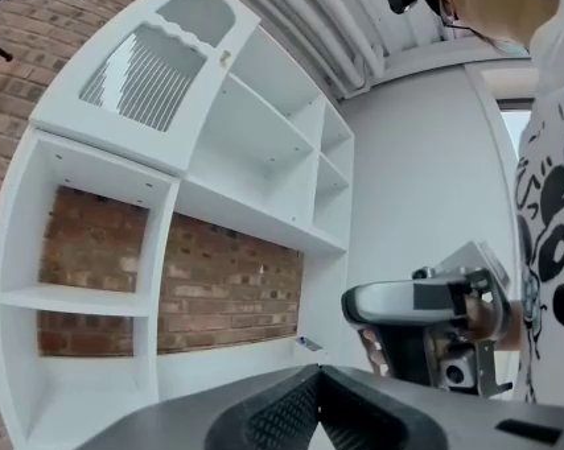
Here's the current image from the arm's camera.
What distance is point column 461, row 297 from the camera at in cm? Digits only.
11.6
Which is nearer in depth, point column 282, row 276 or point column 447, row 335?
point column 447, row 335
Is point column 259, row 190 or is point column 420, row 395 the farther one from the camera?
point column 259, row 190
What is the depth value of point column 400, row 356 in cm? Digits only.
12.4
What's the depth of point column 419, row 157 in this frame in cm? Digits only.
103.5
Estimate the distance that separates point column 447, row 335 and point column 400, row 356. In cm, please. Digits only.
5.0
